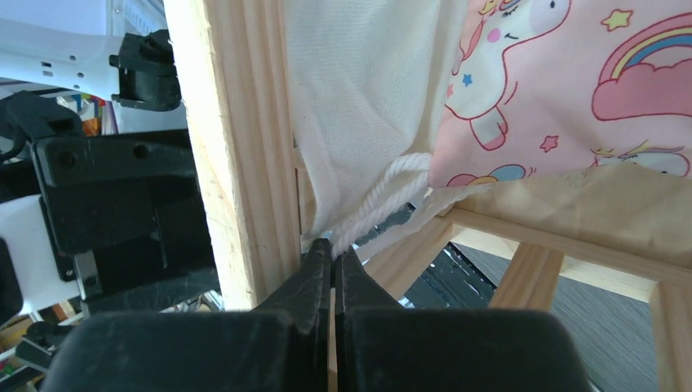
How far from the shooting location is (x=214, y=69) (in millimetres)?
87

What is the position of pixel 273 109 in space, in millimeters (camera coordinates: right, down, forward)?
(-20, -27, 104)

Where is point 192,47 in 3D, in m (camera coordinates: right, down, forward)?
(-0.037, -0.038, 0.088)

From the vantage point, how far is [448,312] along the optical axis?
0.034 m

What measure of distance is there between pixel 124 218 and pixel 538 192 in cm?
25.6

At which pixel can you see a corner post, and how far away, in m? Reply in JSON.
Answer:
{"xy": [237, 139], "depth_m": 0.097}

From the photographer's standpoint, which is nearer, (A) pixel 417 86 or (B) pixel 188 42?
(B) pixel 188 42

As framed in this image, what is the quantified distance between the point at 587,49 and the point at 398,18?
0.084 meters

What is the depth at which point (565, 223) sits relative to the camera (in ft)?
0.763

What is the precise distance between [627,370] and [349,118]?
395 millimetres

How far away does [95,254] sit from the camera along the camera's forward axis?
0.192m

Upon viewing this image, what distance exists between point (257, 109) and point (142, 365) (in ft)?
0.262

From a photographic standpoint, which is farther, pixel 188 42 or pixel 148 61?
pixel 148 61

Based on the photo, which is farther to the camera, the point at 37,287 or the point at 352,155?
the point at 37,287

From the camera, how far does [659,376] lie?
6.12 inches

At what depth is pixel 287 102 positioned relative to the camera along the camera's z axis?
0.108 meters

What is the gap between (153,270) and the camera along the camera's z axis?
20.7 cm

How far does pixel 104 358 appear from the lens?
0.103ft
